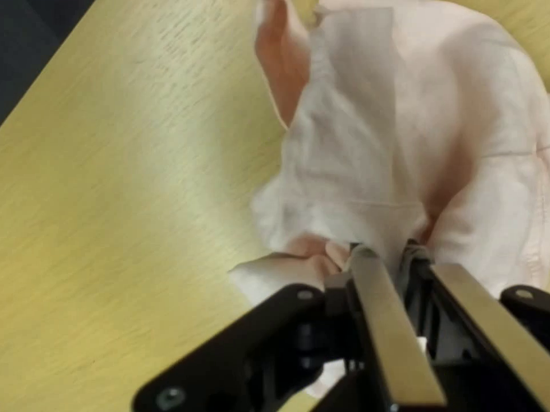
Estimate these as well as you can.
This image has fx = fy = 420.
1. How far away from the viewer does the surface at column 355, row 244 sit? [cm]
15.8 cm
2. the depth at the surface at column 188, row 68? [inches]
10.3 in
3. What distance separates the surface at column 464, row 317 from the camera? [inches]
4.2 in
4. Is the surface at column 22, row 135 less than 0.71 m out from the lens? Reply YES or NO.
YES
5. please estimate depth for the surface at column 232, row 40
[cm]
24.6 cm
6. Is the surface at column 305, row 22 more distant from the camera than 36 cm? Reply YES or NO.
NO
